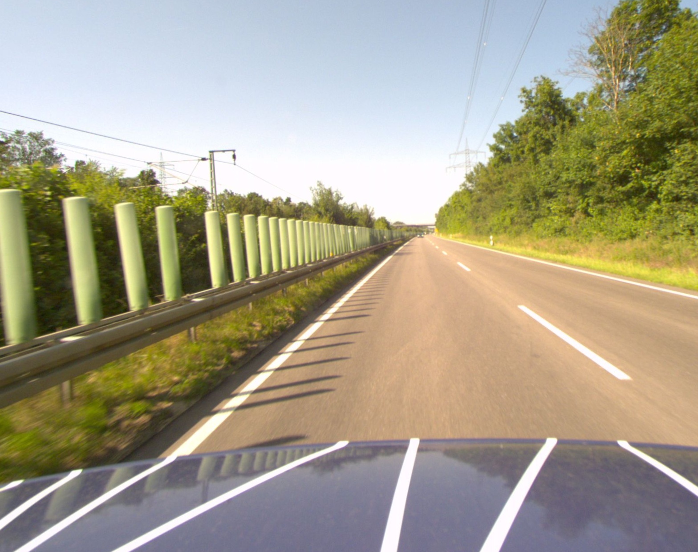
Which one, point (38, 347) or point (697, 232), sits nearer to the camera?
point (38, 347)

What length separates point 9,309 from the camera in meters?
3.61

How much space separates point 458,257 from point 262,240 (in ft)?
55.1

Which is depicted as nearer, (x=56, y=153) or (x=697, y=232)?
(x=697, y=232)

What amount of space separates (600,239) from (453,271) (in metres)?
9.89

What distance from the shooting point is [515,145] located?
123ft

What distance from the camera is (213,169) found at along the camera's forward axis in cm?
2610

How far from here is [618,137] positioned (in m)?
15.8

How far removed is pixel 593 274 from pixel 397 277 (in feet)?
22.4

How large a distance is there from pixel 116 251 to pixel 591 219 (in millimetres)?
22296

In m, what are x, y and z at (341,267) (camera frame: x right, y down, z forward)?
(-0.15, -0.36, 15.12)

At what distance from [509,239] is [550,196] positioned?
27.8 feet

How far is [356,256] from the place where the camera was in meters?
19.3

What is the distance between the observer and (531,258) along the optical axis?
2010 cm

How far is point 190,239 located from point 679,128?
16564 millimetres

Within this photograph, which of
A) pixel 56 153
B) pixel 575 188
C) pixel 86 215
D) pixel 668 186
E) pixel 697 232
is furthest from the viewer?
pixel 56 153

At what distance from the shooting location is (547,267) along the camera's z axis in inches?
607

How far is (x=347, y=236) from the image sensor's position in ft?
62.0

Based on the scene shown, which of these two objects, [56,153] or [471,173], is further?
[471,173]

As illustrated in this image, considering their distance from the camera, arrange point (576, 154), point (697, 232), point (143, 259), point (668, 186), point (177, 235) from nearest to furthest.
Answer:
1. point (143, 259)
2. point (177, 235)
3. point (697, 232)
4. point (668, 186)
5. point (576, 154)

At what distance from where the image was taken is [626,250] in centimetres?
1550

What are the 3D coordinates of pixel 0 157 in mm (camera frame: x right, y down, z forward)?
(-30574, -10913, 41303)

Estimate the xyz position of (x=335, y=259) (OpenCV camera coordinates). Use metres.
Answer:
(-0.37, -0.66, 15.70)
